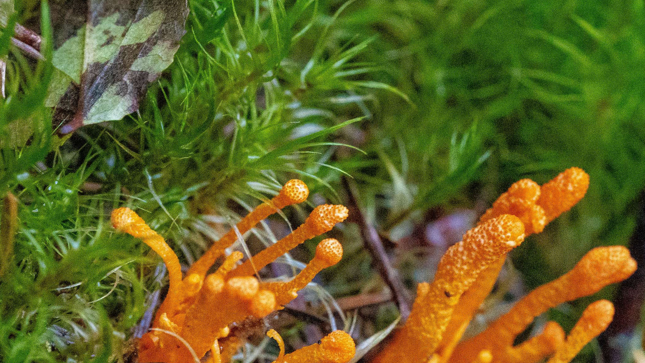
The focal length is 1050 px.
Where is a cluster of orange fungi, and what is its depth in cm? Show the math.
Pixel: (422, 334)
Edges: (144, 338), (609, 305)
Span in pixels = √((609 - 144)² + (338 - 305)²) = 466 px
Actual span ≈ 4.8 cm
Distance from the camera = focal length × actual span / span in pixels = 1050 × 4.8 / 466 = 10.8 cm
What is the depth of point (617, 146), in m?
0.141
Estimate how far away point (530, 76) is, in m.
0.143
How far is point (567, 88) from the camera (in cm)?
14.2
